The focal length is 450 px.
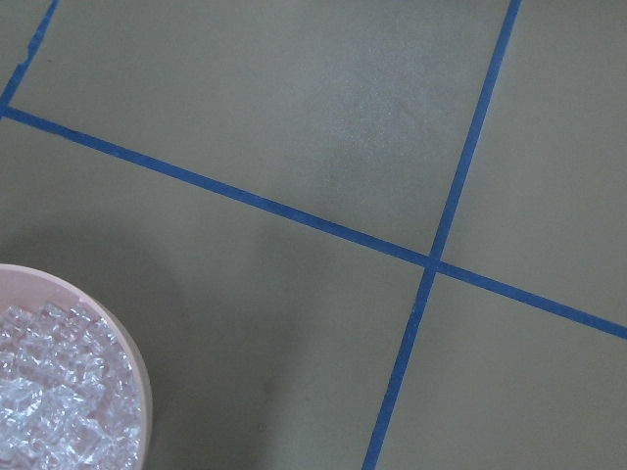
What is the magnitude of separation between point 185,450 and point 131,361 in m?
0.123

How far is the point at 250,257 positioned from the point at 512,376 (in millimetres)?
238

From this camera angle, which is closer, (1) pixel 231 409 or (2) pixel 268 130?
(1) pixel 231 409

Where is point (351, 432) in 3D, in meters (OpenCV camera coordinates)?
(0.029, 0.158, 0.360)

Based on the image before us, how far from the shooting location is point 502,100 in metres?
0.416

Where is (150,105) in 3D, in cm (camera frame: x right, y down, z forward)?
(-14.6, -11.4, 40.2)

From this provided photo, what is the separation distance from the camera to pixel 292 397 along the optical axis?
0.363 meters

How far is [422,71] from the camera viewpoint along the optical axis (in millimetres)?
418

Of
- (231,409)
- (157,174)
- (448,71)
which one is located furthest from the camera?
(448,71)

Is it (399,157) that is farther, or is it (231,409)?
(399,157)

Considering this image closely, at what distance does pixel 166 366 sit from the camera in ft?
1.191

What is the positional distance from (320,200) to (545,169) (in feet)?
0.666

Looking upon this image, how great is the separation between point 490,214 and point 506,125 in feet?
0.281

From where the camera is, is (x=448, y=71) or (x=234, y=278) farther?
(x=448, y=71)

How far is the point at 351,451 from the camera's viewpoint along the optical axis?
0.357 meters

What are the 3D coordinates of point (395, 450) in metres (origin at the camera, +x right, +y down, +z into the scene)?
(0.064, 0.172, 0.358)

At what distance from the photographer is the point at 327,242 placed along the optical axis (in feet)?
1.266

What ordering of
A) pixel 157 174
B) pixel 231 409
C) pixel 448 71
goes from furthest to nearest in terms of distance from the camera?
1. pixel 448 71
2. pixel 157 174
3. pixel 231 409

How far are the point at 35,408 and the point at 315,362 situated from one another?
0.203 meters

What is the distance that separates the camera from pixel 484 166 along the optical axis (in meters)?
0.403

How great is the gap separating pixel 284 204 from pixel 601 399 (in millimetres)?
308

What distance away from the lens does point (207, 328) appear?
0.369m

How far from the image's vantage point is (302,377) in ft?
1.200
